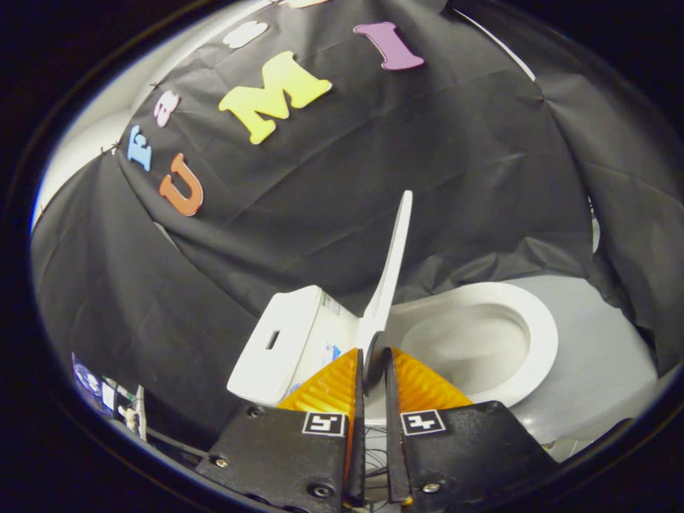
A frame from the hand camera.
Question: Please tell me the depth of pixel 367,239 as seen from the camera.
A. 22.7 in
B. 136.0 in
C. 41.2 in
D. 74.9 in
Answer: C

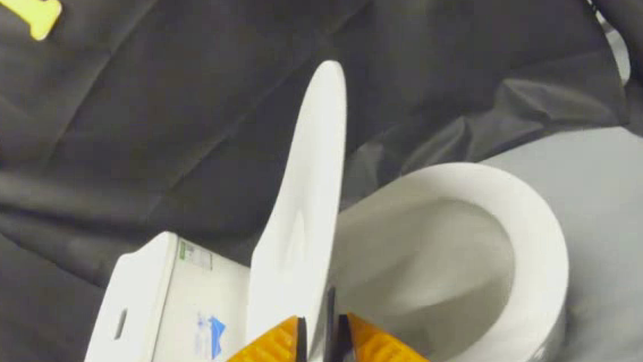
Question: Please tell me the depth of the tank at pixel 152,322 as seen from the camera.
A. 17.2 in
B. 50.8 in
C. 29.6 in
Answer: A

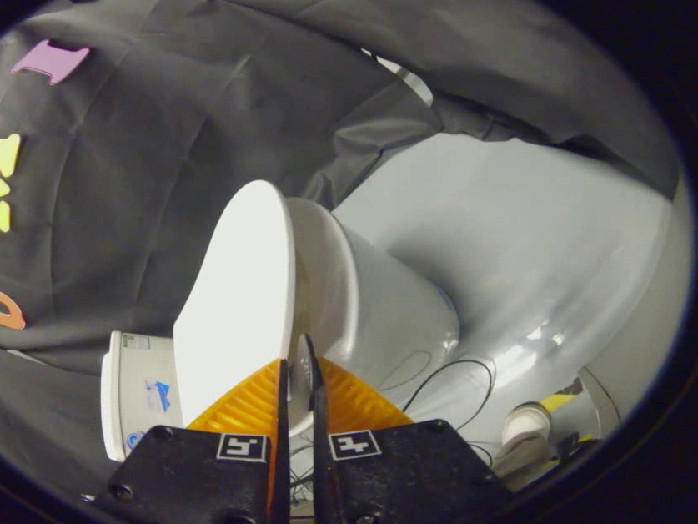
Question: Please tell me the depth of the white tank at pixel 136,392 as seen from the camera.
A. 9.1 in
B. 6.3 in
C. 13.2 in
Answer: C

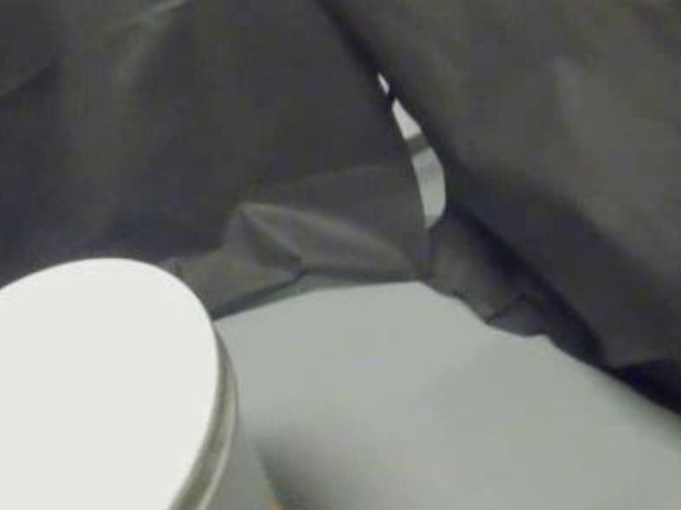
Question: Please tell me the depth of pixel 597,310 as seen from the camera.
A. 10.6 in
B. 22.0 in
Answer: B

